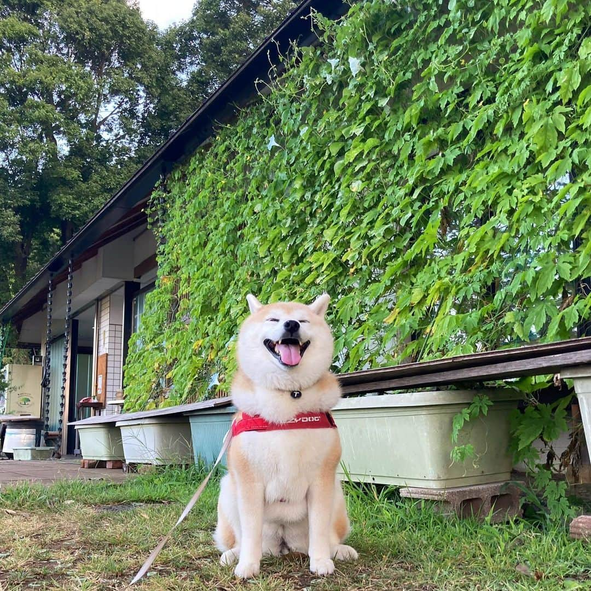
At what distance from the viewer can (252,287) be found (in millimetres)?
4934

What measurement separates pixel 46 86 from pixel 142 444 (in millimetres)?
15393

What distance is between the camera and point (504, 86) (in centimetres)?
315

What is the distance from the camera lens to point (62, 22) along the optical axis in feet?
60.2

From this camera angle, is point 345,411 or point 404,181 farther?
point 404,181

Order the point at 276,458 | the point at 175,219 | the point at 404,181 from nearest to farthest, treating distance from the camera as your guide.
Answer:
the point at 276,458
the point at 404,181
the point at 175,219

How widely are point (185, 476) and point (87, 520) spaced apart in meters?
1.47

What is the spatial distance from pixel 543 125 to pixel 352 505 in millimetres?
2094

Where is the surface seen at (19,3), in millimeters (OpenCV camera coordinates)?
(-8590, -9101, 18344)

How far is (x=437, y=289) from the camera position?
3182mm

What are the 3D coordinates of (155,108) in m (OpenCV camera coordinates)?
(-4.61, -6.18, 19.45)

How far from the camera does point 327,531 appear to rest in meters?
2.11

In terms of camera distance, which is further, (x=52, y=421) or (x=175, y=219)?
(x=52, y=421)

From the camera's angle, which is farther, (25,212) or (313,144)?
(25,212)

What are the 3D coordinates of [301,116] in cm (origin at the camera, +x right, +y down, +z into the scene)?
(4, -139, 457)

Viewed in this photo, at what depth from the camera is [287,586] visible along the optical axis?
1899 millimetres

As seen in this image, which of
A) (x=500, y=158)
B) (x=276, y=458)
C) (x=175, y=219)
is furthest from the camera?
(x=175, y=219)

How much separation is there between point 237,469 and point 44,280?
383 inches

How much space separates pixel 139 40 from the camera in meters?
19.5

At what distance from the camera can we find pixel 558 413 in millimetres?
2586

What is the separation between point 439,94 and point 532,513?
233 cm

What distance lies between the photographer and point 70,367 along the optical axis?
44.2 ft

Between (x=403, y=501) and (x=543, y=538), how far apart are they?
785 millimetres
